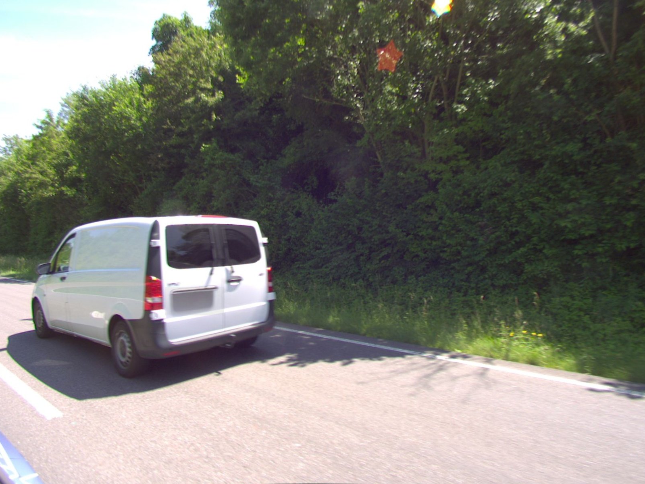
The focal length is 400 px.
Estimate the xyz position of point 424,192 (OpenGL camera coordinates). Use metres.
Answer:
(2.72, 1.27, -10.76)

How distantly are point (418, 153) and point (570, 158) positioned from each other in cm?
336

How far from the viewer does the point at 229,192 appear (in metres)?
15.6

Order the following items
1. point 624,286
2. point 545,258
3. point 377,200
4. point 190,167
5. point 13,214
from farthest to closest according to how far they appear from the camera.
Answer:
point 13,214
point 190,167
point 377,200
point 545,258
point 624,286

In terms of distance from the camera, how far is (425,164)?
10.5 meters

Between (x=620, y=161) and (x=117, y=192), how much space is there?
24949mm

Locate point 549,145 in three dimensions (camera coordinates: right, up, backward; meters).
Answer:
(5.03, 2.08, -9.00)

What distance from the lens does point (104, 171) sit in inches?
892

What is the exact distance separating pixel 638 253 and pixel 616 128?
8.77 ft

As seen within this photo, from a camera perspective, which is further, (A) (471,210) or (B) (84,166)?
(B) (84,166)

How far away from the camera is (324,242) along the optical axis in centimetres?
359

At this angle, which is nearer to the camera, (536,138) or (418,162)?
(536,138)

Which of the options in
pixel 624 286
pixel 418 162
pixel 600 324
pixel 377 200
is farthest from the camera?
pixel 377 200

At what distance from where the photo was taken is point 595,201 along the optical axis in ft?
29.3

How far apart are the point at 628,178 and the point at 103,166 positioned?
25.2 meters

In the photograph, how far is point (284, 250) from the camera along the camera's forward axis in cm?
325

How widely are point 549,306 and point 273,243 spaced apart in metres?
7.49

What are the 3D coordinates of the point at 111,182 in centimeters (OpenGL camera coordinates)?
(-1185, 323, -2231)

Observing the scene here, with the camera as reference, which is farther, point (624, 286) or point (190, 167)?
point (190, 167)

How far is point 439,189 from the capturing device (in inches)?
437

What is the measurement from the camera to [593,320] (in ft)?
25.5

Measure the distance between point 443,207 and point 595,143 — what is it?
334cm

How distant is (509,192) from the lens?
29.9ft
